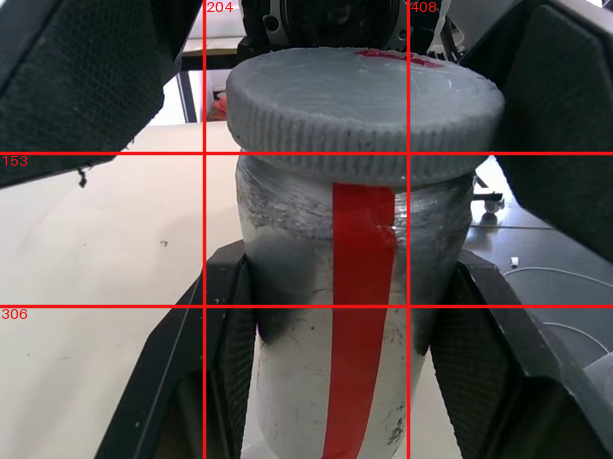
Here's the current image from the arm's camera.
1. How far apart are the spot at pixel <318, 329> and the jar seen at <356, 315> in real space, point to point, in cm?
0.8 centimetres
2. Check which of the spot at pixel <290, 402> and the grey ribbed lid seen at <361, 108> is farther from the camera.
the spot at pixel <290, 402>
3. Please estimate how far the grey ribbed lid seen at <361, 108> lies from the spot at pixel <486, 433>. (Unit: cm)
5.5 centimetres
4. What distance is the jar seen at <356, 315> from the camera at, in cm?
7.0 centimetres
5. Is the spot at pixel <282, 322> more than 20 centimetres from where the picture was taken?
no
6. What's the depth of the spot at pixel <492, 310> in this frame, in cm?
6.5 centimetres
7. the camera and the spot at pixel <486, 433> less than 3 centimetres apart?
no
